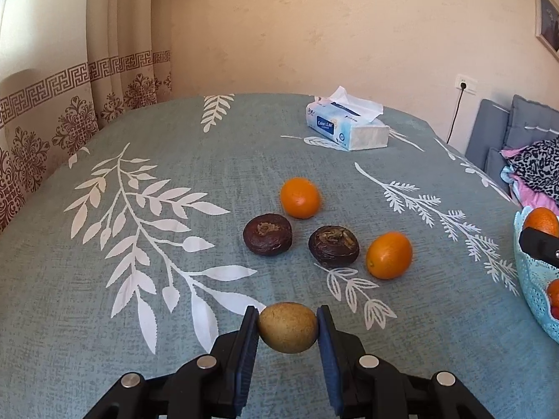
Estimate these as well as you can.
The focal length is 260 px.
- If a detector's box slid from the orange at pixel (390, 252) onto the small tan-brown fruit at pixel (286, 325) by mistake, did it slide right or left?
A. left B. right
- A
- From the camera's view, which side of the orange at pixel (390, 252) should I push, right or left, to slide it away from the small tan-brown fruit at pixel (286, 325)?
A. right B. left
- B
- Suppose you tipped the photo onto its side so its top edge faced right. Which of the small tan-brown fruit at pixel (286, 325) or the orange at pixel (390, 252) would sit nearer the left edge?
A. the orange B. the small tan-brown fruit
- B
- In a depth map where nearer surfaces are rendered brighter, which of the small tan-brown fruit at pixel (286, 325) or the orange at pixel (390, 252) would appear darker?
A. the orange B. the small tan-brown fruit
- A
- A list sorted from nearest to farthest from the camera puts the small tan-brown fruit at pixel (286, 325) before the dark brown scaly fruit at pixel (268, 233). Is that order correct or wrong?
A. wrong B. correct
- B
